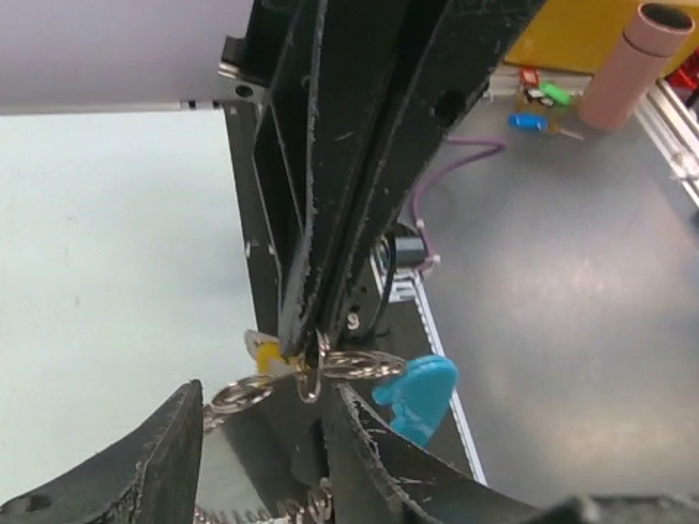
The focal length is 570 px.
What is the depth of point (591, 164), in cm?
70.0
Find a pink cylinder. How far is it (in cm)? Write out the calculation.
Pixel: (660, 28)
Endpoints: (611, 51), (655, 81)
Apparent span = √((655 − 611)² + (81 − 51)²) = 53 px
Real span ≈ 6.2 cm
Depth = focal length × real span / apparent span = 570 × 6.2 / 53 = 66.7 cm
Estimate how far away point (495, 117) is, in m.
0.730
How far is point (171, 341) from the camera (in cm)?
51.8
